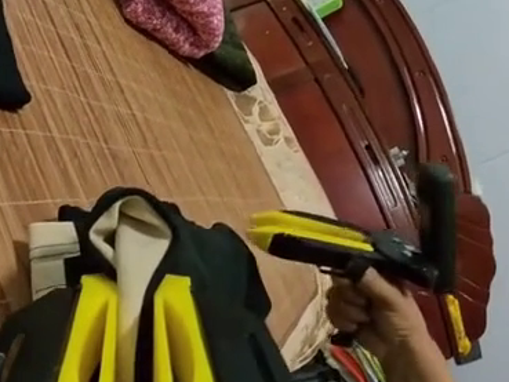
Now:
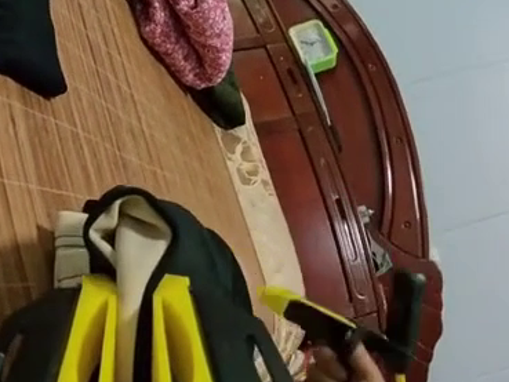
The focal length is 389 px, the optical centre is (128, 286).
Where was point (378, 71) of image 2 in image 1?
[387, 4]
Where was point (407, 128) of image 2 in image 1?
[428, 59]
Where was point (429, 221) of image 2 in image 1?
[466, 153]
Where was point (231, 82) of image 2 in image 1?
[233, 43]
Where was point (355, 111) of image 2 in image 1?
[371, 49]
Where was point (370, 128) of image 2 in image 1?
[389, 66]
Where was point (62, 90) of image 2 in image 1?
[27, 99]
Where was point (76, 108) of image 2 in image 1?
[49, 112]
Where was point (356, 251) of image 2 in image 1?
[395, 197]
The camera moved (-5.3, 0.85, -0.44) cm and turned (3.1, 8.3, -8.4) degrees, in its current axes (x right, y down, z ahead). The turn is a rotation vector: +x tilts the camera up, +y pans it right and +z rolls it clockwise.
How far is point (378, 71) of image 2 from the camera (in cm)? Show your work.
Same point in image 1: (387, 4)
Lens distortion: too large to triangulate
Depth ≈ 115.7 cm
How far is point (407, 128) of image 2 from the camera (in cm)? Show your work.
Same point in image 1: (428, 59)
Lens distortion: too large to triangulate
Depth ≈ 114.0 cm
